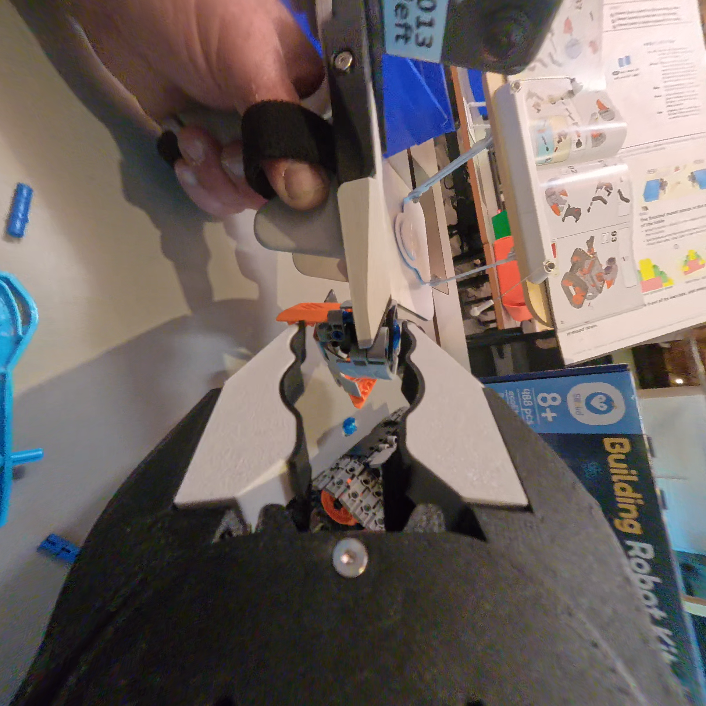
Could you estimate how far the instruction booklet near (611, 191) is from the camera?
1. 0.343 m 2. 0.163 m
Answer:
1
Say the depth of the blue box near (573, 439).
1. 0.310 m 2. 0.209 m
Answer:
1
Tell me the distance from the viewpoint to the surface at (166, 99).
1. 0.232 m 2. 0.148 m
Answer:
2
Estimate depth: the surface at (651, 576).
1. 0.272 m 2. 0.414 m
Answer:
1
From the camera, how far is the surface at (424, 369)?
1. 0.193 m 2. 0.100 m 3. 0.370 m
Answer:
2
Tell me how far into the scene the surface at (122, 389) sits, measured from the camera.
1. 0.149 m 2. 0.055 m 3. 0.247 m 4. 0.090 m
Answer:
1
